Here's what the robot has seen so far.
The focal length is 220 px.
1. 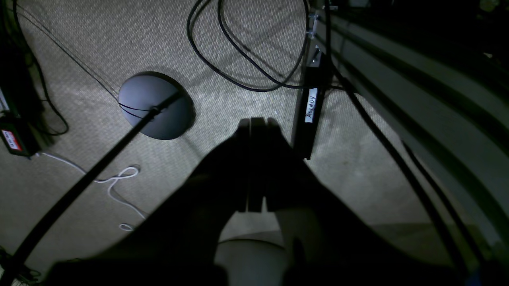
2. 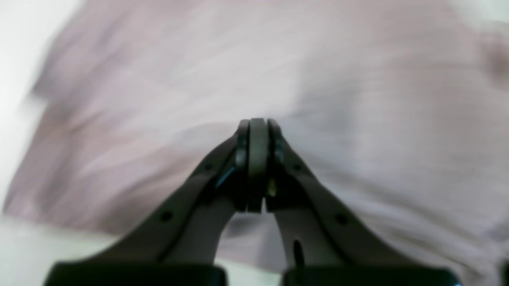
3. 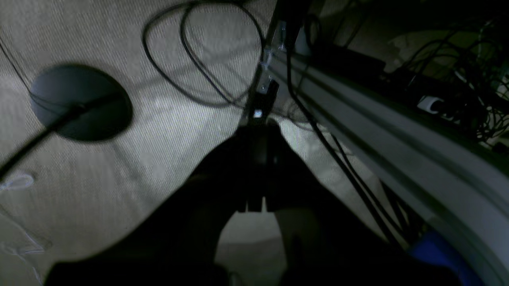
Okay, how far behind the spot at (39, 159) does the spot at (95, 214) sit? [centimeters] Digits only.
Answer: 15.3
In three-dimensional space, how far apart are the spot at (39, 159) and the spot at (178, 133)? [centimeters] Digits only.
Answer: 46.2
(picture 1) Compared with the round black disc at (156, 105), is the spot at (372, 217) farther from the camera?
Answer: Yes.
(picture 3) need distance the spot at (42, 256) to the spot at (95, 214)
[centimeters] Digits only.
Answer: 39.3
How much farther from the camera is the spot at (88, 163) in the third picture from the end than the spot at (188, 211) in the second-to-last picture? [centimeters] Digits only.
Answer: 90.3
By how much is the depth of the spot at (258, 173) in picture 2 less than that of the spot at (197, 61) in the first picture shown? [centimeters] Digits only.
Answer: 54.9
